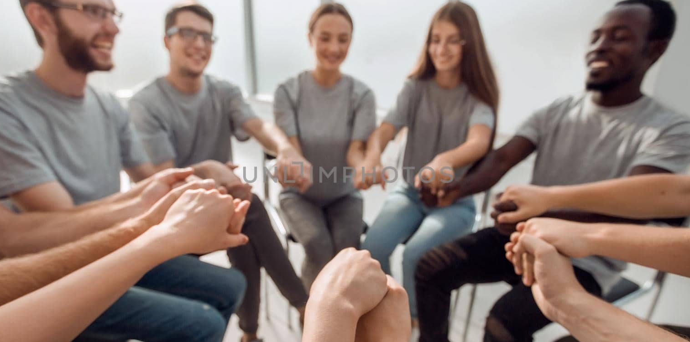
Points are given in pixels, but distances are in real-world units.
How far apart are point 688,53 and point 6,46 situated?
7.90 ft

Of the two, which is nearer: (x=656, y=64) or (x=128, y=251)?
(x=128, y=251)

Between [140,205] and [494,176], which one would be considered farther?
[494,176]

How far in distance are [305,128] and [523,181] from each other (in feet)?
3.03

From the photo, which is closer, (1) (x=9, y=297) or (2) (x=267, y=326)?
(1) (x=9, y=297)

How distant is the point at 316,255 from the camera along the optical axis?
3.12ft

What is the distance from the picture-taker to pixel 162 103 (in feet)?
3.39

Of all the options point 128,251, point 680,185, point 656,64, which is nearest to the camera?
point 128,251

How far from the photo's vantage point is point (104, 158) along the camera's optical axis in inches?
33.9

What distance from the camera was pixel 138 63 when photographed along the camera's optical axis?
6.13 feet

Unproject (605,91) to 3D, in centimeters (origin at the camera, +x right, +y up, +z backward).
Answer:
(71, 22, -85)

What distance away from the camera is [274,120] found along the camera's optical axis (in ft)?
3.77

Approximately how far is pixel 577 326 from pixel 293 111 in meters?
0.98

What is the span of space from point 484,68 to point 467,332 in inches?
35.1

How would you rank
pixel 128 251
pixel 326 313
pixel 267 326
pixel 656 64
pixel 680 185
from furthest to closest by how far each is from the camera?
pixel 267 326, pixel 656 64, pixel 680 185, pixel 128 251, pixel 326 313

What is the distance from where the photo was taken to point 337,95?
115 cm

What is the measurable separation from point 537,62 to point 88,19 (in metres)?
1.64

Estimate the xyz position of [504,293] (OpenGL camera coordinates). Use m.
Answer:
(0.40, -0.31, -0.78)

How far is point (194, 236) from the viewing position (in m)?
0.60

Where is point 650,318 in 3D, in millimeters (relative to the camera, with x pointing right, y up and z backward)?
(844, -407, -860)

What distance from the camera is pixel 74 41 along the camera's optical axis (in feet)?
2.51

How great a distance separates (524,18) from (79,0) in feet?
5.34

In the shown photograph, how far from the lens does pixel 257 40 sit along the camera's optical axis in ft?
8.23
